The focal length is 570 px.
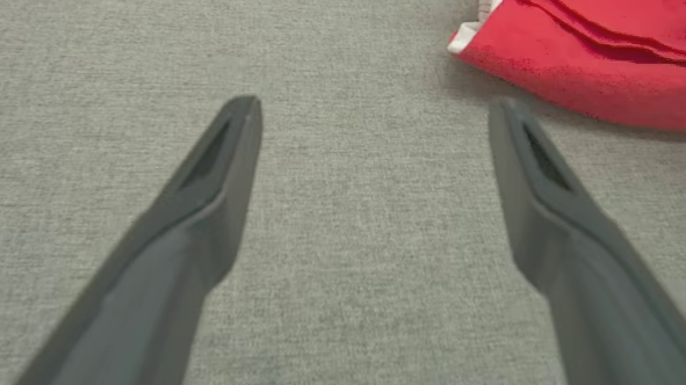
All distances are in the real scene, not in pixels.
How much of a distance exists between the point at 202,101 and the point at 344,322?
0.10 metres

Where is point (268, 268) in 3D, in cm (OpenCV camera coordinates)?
(-2.3, 2.3, 18.3)

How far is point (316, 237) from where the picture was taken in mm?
191

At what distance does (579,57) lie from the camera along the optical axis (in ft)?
0.73

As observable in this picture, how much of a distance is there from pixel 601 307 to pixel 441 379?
0.359ft

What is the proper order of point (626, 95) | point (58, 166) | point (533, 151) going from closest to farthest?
point (533, 151) → point (58, 166) → point (626, 95)

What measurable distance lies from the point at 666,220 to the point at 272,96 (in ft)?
0.53

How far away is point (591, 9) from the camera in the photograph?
23.1 cm

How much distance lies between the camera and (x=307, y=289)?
0.18 metres

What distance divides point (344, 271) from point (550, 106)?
0.416ft

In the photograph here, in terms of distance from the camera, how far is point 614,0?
0.24 m

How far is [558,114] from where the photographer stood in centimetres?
24.4

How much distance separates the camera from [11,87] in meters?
0.21

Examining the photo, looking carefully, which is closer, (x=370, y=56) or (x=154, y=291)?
(x=154, y=291)

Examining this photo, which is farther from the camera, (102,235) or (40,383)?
(102,235)

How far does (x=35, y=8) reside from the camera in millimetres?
243

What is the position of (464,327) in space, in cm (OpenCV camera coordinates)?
(3.7, 4.0, 18.2)

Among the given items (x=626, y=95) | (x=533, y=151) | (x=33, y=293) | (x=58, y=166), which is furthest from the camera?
(x=626, y=95)

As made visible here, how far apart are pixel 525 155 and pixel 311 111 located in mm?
144

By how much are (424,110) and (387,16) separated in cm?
6.9

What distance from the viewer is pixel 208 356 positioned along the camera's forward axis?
16.6 cm

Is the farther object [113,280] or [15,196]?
[15,196]

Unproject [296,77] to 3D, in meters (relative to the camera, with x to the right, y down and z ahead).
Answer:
(-0.020, -0.049, 0.236)
